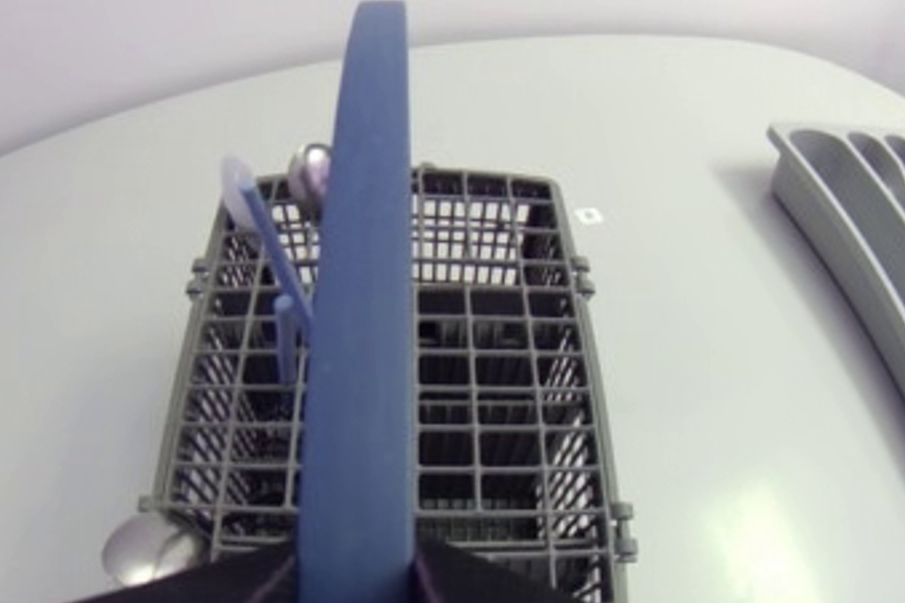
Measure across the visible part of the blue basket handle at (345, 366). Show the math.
Physical size ≈ 1.8 cm
Edge pixels: (308, 366), (412, 366)
Size in pixels = 412 - 308 = 104 px
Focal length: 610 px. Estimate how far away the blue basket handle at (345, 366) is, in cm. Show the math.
Distance = focal length · physical size / size in pixels = 610 · 1.8 / 104 = 10.6 cm
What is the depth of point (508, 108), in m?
0.466
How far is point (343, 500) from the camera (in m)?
0.096
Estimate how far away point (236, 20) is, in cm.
46.9
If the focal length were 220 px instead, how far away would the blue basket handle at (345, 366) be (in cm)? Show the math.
Distance = focal length · physical size / size in pixels = 220 · 1.8 / 104 = 3.8 cm
